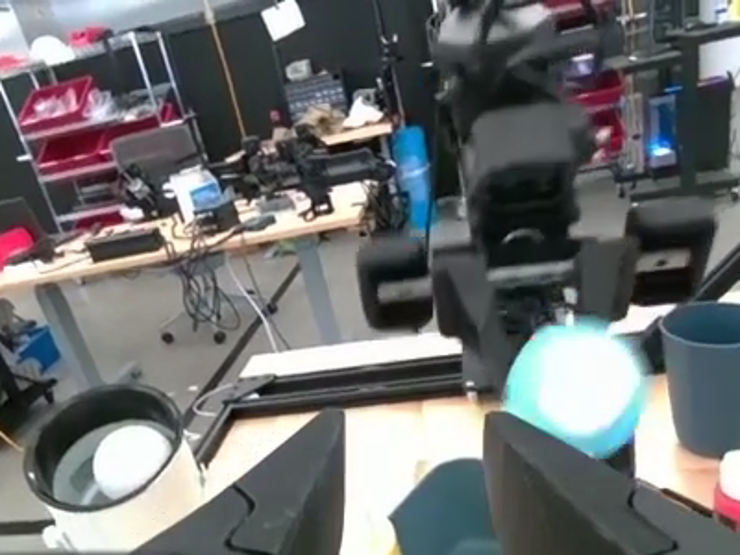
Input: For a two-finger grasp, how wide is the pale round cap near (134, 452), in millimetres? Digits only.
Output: 55
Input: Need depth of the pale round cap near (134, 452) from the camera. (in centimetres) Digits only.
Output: 42.8
